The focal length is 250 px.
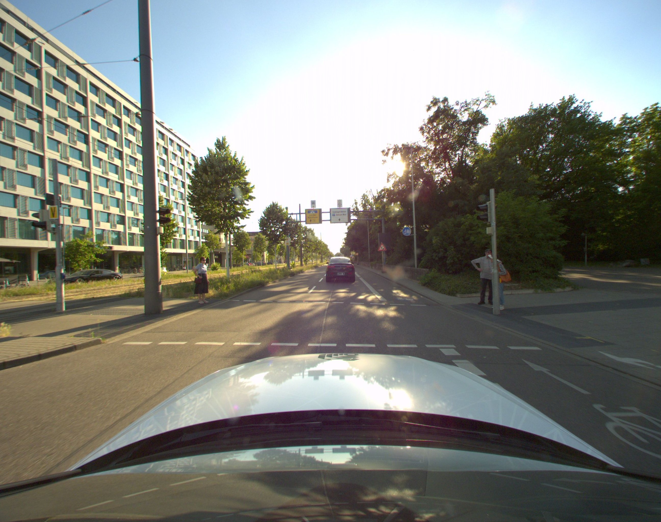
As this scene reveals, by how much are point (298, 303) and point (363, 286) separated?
243 inches

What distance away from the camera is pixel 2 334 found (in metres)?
5.26

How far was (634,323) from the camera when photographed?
17.5 feet

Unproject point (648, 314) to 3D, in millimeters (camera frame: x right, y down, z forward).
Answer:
(7463, 1302, 5884)

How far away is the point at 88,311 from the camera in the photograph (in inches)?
296

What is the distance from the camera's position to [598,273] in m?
15.9

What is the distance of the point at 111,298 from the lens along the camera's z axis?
34.3ft

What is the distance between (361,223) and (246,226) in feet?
106

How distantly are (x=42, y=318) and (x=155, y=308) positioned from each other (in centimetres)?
267

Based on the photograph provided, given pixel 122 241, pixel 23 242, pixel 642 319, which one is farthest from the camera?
pixel 122 241

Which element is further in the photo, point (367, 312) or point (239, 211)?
point (239, 211)

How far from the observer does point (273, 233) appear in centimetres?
2317

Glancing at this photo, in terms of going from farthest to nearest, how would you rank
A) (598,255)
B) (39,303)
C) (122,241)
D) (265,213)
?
(122,241)
(598,255)
(265,213)
(39,303)

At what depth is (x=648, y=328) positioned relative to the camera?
16.2 feet

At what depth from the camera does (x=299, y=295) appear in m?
11.2

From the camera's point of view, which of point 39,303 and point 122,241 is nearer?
point 39,303

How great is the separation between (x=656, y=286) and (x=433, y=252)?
27.2ft

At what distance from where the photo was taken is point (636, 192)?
729 inches

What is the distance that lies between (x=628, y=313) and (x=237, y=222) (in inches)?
605

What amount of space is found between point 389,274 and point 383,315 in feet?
52.0

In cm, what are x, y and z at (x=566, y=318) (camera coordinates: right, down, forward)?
(562, 141, 601)

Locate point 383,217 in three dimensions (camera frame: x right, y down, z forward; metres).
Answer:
(5.53, -4.67, 28.09)

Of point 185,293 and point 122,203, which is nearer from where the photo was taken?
point 185,293
